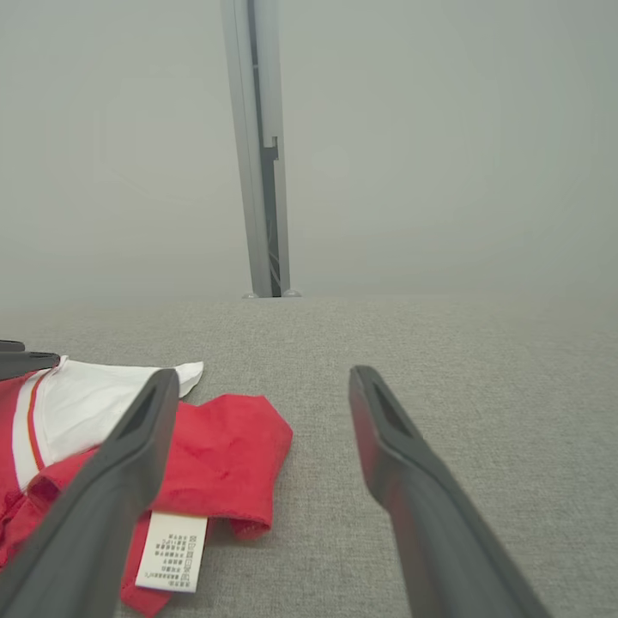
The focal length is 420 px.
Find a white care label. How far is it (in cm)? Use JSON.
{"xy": [172, 548], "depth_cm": 17.7}
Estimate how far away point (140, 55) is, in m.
0.609
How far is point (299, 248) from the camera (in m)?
0.725
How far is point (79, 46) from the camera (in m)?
0.611
